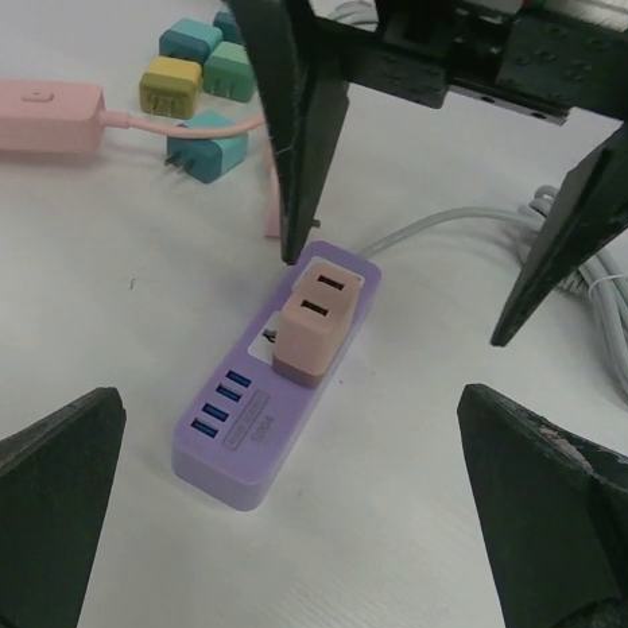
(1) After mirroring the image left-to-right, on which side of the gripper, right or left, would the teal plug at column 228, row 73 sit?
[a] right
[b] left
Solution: a
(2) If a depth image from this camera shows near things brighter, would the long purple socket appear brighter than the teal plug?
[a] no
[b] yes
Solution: b
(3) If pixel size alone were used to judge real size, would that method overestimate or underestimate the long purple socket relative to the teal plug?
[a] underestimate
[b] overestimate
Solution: b
